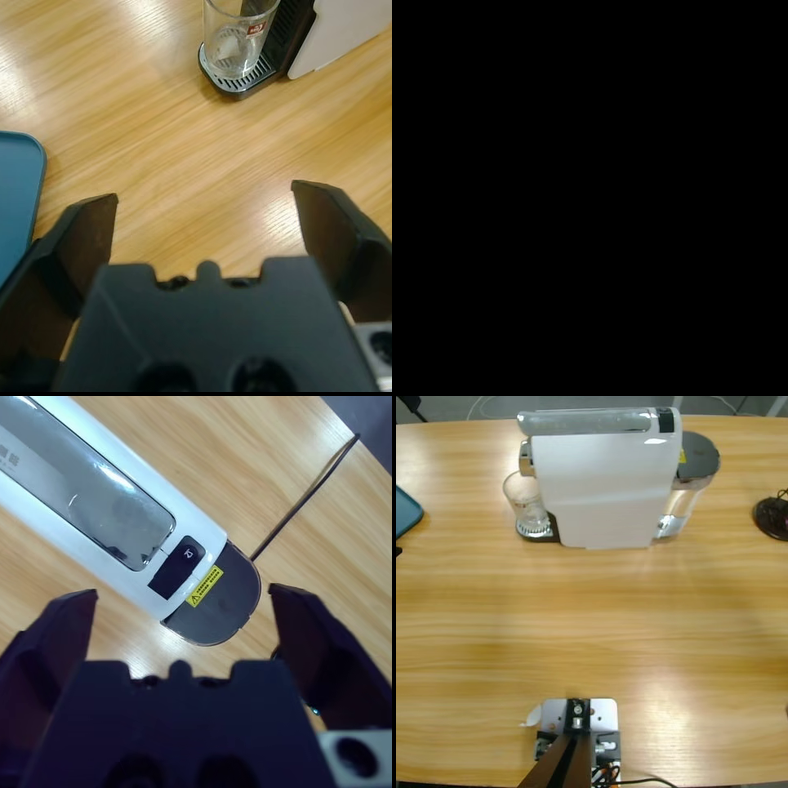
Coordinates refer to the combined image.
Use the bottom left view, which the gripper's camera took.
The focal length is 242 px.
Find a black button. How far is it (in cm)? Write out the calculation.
Position in the image: (180, 566)
Opposite edges: (156, 592), (197, 543)
Size in pixels = √((197 − 156)² + (592 − 543)²) = 64 px
Actual size ≈ 4.8 cm
Depth = focal length × actual size ÷ size in pixels = 242 × 4.8 ÷ 64 = 18.1 cm
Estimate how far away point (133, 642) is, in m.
0.41
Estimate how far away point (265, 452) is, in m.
0.38
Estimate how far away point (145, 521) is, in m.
0.17
